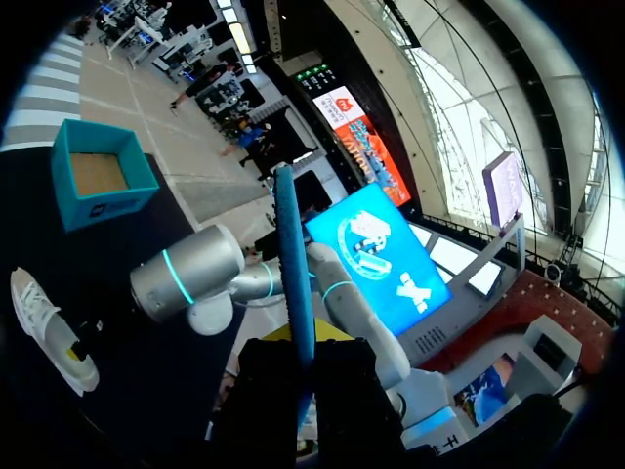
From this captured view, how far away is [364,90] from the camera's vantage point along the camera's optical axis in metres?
5.839

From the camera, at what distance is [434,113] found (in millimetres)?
4793

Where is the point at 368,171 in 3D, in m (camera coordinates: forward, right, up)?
(7.015, 2.096, 2.457)

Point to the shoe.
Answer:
[44,327]

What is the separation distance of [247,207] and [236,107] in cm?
417.8

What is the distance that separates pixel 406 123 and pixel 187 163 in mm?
6424

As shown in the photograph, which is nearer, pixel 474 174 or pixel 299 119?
pixel 474 174

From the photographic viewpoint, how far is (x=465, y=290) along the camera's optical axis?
2227mm

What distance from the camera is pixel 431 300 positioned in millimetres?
1209

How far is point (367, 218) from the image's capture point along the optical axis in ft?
4.746

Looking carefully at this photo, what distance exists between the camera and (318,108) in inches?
257.34

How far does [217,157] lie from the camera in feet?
14.726

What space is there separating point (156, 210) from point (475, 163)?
6.462 m

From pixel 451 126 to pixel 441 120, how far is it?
43.0 centimetres

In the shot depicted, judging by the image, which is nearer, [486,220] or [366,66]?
[486,220]

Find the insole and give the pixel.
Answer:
(292, 263)

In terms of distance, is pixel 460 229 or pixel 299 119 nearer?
pixel 460 229

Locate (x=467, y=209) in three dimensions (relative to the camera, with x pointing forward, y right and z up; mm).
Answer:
(4887, 4721, 897)

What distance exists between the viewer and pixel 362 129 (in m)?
6.656
